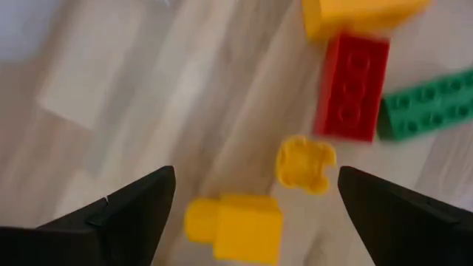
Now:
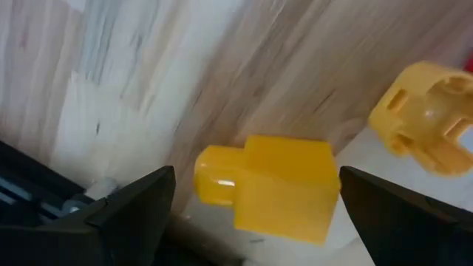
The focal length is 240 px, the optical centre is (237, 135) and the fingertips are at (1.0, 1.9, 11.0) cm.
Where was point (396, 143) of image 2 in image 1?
[289, 181]
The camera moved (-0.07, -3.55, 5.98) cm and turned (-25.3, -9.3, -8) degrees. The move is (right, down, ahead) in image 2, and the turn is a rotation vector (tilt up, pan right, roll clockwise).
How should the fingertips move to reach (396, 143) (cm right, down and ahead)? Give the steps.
Same point in image 1: (289, 181)
Lens distortion: small
Without the rotation = (289, 181) rotated by (25.3, 9.3, 8) degrees = (333, 83)
Disparity in x = 333 − 396 = -63 px
Pixels from centre = 333 − 237 = 96 px
Depth = (focal length × move right − pixels from centre × move ahead) ÷ disparity = (240 × (-0.07) − 96 × 5.98) ÷ (-63) = (-16.8 − 574.08) ÷ (-63) = -590.88 ÷ (-63) = 9.4 cm
Right of the camera = (x − centre x) × depth ÷ focal length = (396 − 237) × 9.4 ÷ 240 = 6.2 cm
Down from the camera = (y − centre y) × depth ÷ focal length = (143 − 135) × 9.4 ÷ 240 = 0.3 cm
Offset = (right, down, depth) − fingertips = (6.2, 0.3, 9.4) − (1.0, 1.9, 11.0) = (5.2, -1.6, -1.6) cm
Between the fingers? no
